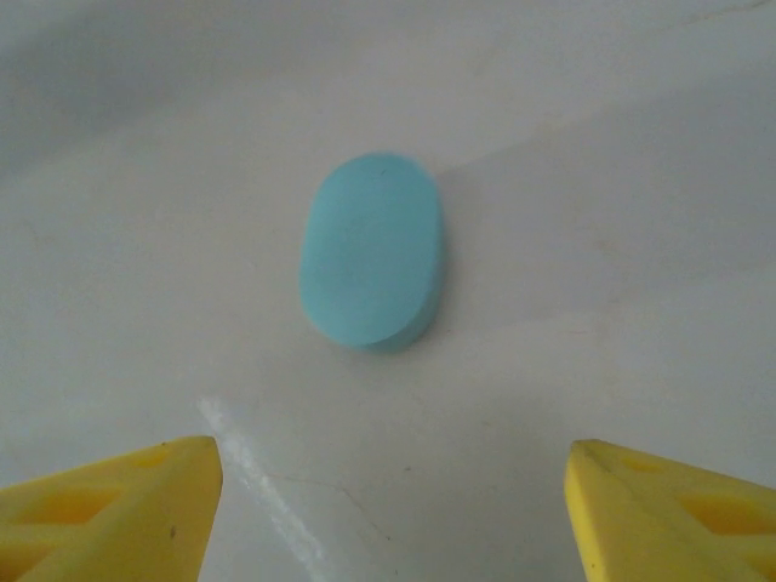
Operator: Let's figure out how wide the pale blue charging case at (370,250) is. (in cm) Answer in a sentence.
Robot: For the pale blue charging case at (370,250), the width is 4.3cm.
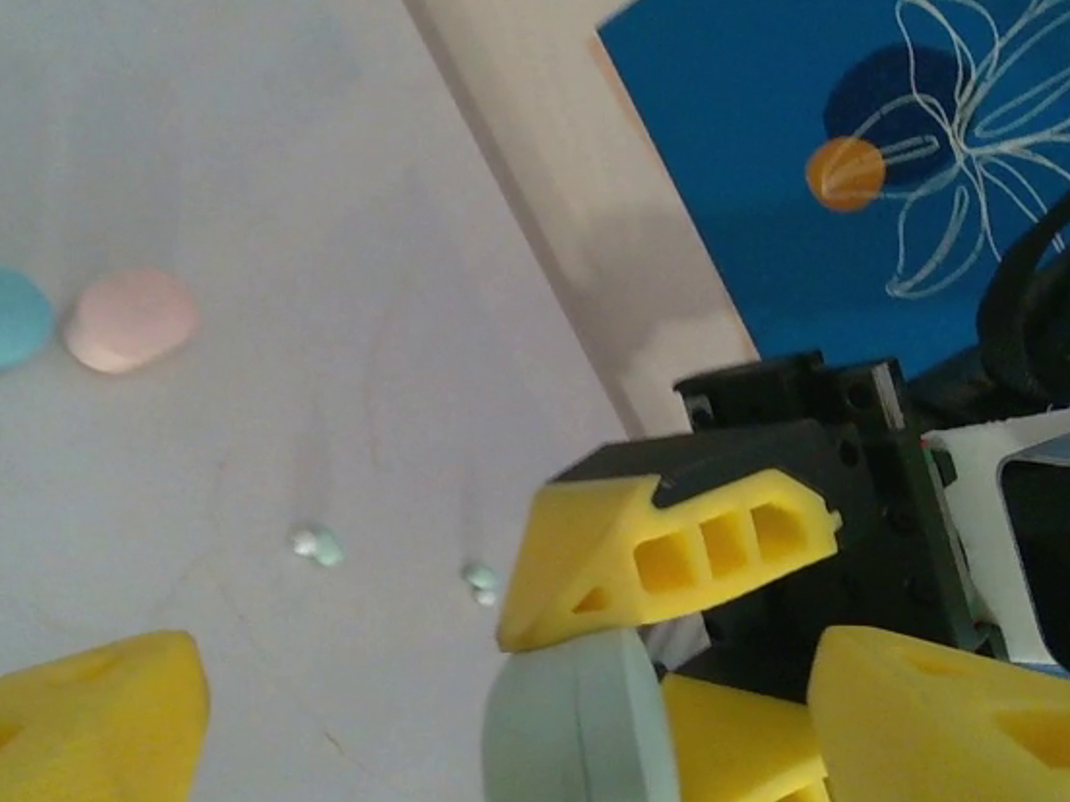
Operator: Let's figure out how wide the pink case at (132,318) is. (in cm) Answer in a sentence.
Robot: For the pink case at (132,318), the width is 4.2cm.
